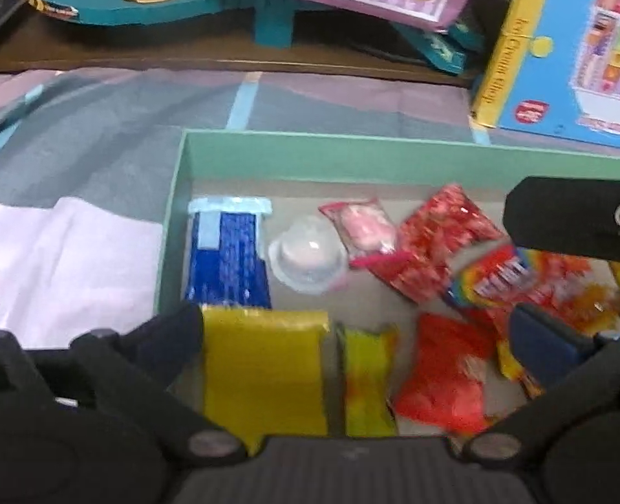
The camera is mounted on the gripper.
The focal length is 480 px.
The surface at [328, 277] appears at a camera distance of 296 mm.
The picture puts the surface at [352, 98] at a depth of 410 mm.
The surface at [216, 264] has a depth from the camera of 275 mm.
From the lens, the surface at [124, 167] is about 326 mm away.
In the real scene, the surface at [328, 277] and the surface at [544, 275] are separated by 133 mm, point to point.
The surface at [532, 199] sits 121 mm from the camera.
